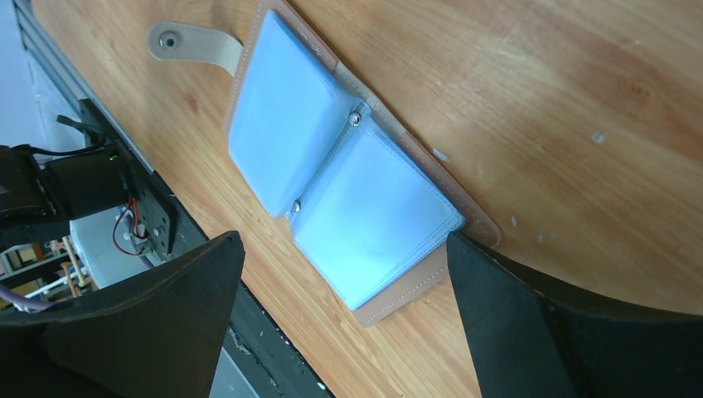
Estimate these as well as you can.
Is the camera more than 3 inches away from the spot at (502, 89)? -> Yes
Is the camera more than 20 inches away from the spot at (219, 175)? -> No
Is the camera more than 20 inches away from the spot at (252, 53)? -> No
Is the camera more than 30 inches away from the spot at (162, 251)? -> No
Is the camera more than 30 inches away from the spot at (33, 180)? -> No
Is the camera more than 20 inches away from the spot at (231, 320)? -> No
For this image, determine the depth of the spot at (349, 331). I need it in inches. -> The depth is 9.0 inches.
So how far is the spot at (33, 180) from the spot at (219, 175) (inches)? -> About 7.4 inches.
